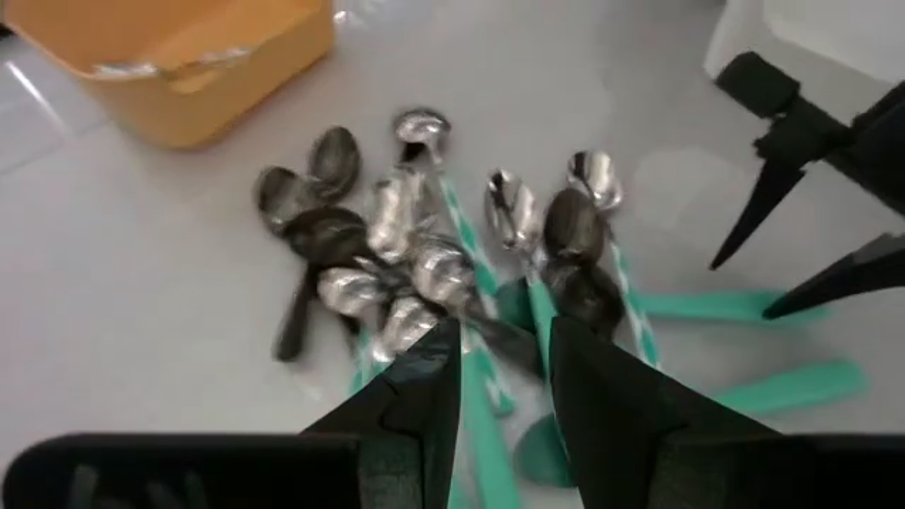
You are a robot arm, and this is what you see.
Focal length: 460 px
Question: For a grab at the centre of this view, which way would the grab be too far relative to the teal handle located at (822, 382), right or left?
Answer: Left.

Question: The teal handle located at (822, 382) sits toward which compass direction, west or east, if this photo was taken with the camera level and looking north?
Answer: East.

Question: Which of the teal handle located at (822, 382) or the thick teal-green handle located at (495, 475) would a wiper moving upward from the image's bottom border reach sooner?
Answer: The thick teal-green handle.

